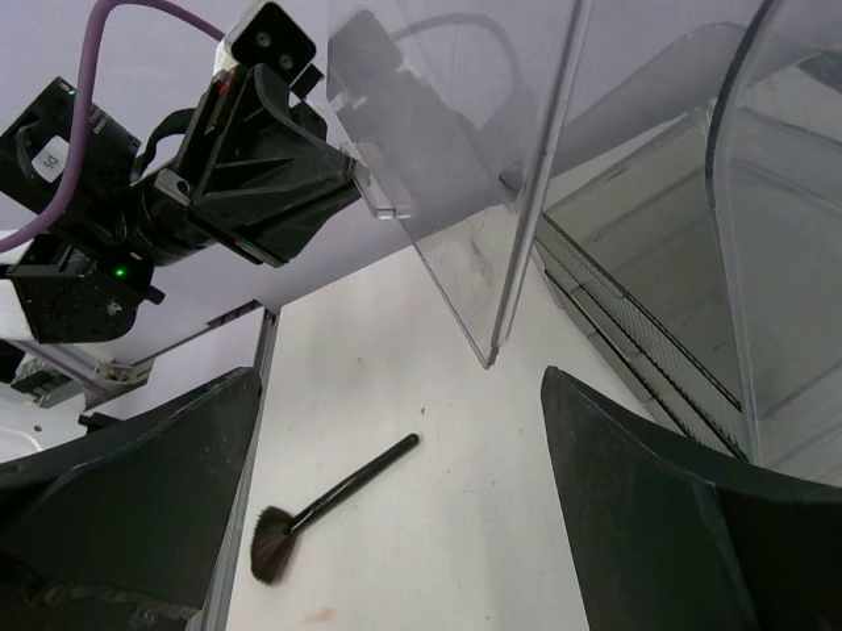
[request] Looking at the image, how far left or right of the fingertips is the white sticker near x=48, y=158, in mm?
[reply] Maybe 198 mm to the left.
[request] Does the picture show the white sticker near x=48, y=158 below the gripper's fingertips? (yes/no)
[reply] No.
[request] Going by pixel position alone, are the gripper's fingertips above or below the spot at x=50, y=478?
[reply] The gripper's fingertips appear above the spot at x=50, y=478 in the camera image.
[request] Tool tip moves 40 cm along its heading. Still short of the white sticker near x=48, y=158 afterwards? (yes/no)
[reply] no
